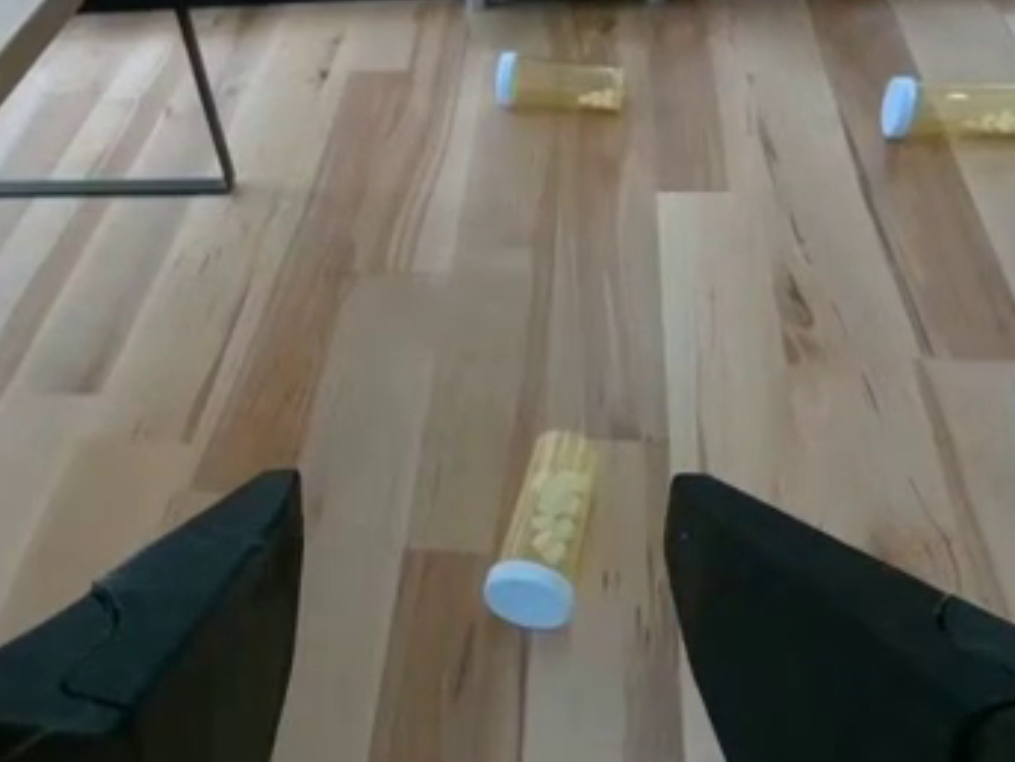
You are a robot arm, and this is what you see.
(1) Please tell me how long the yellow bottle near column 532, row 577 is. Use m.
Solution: 0.066 m
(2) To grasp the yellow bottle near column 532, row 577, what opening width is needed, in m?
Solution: 0.023 m
